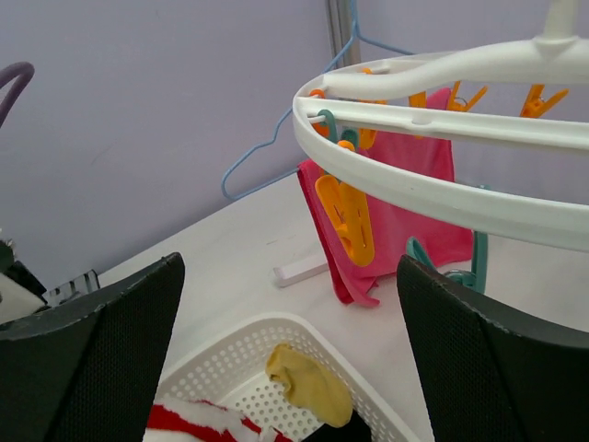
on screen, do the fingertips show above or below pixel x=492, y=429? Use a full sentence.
The fingertips appear above pixel x=492, y=429 in the photo.

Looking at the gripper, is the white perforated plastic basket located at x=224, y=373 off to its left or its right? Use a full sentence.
To grasp the white perforated plastic basket located at x=224, y=373, the jaws have to slide left.

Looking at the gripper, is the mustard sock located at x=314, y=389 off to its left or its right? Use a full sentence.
To grasp the mustard sock located at x=314, y=389, the jaws have to slide right.

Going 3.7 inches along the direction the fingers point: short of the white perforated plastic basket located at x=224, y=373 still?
no

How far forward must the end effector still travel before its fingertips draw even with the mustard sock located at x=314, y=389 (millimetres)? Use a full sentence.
Projected onto the approach axis, the distance from the fingertips to the mustard sock located at x=314, y=389 comes to 37 millimetres.

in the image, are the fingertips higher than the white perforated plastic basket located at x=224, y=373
Yes.

